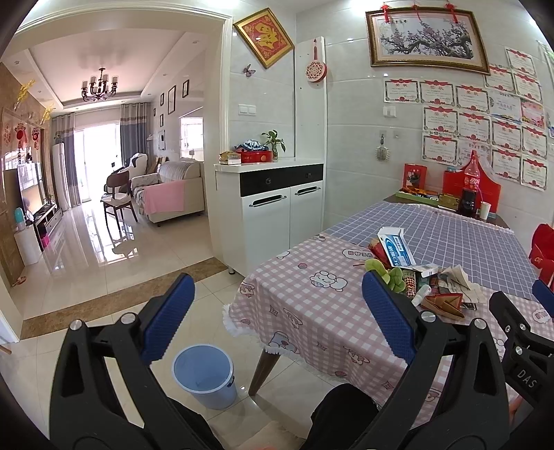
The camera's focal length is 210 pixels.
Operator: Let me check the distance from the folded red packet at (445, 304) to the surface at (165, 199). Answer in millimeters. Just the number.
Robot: 2905
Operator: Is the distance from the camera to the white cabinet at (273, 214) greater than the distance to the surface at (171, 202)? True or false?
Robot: false
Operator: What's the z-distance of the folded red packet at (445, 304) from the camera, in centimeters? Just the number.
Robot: 27.7
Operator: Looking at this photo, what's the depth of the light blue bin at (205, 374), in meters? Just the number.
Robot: 0.722
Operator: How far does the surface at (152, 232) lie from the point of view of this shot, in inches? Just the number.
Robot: 95.8
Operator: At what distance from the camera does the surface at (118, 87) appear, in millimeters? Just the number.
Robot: 3095
